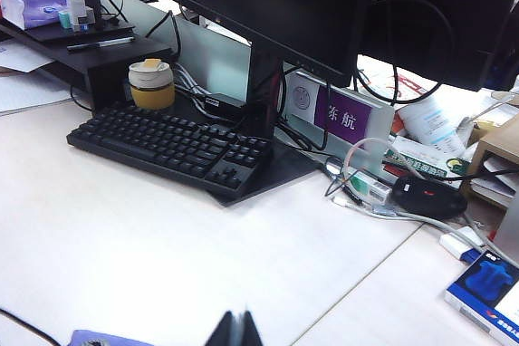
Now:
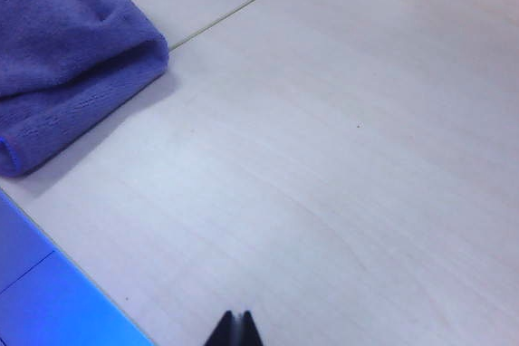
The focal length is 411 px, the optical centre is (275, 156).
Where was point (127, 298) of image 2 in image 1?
out of view
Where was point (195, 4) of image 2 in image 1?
out of view
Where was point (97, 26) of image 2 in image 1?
out of view
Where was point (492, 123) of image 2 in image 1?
out of view
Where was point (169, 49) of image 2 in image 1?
out of view
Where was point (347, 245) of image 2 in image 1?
out of view
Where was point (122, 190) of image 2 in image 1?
out of view
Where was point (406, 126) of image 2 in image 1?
out of view
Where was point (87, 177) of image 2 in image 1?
out of view
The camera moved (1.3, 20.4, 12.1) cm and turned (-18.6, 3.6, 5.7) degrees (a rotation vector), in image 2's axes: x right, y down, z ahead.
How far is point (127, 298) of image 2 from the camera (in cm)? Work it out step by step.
Same point in image 1: out of view, so can't triangulate
Depth by eye: about 20.7 cm
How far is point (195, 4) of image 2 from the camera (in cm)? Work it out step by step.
Same point in image 1: out of view, so can't triangulate
Depth by eye: about 37.6 cm
